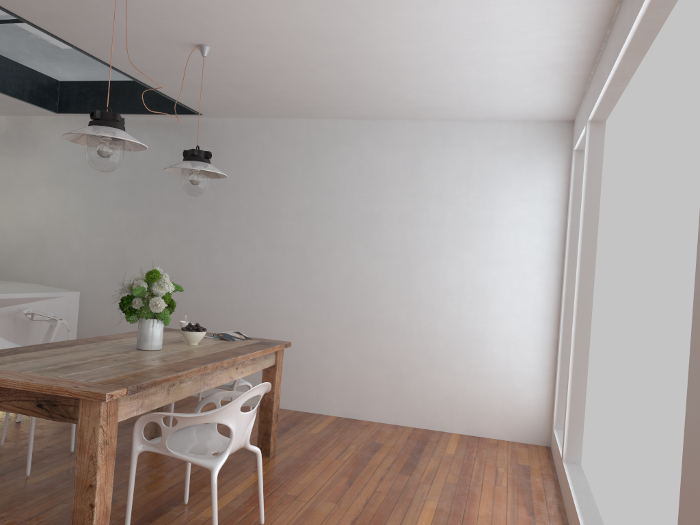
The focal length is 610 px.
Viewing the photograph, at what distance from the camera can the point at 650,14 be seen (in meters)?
2.22

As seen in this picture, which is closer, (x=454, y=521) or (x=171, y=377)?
(x=171, y=377)

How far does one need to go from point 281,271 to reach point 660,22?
359cm

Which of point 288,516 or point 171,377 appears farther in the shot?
point 288,516

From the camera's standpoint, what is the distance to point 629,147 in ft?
19.3

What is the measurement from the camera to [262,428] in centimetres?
390

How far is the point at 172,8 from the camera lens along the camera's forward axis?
3.10 metres

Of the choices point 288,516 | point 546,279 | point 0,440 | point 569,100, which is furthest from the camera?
point 546,279

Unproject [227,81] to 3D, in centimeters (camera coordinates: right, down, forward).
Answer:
(-87, -129, 431)

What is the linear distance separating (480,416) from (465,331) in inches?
26.5

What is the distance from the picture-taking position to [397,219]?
4995 millimetres

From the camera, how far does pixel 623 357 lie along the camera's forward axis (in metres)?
5.74

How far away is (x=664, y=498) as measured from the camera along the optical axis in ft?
17.0

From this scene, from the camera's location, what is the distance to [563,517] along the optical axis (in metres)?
3.26

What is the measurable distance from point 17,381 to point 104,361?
0.52 metres

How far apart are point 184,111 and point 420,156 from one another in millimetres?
2135

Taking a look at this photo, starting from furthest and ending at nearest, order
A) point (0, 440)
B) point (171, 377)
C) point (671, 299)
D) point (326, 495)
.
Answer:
point (671, 299) → point (0, 440) → point (326, 495) → point (171, 377)

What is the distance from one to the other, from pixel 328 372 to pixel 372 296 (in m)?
0.75

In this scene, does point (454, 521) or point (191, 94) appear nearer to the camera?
point (454, 521)

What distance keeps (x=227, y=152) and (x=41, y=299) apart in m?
1.95

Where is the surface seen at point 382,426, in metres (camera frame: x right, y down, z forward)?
(0.26, 1.32, 4.88)

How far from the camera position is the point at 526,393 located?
4.70 m

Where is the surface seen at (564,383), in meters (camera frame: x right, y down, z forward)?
(1.60, 0.90, 4.51)
